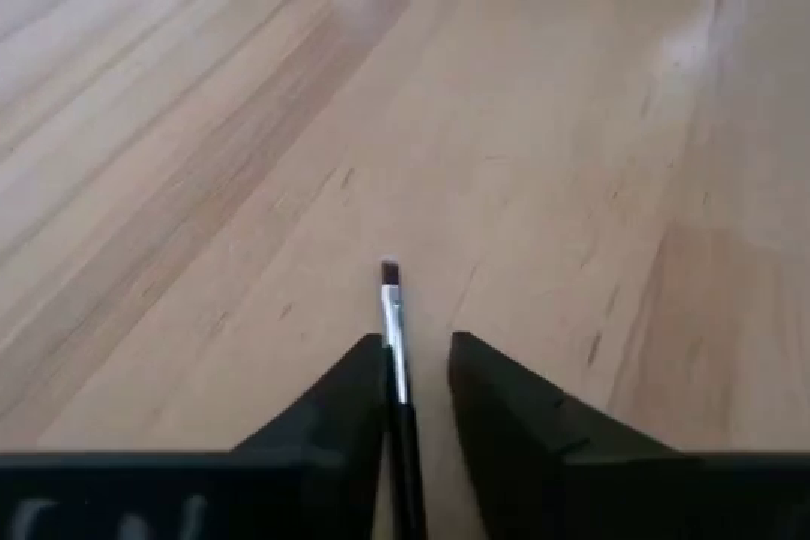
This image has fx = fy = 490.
From the fingertips, the distance to the makeup brush seen at [393, 338] comes to 0.5 inches.
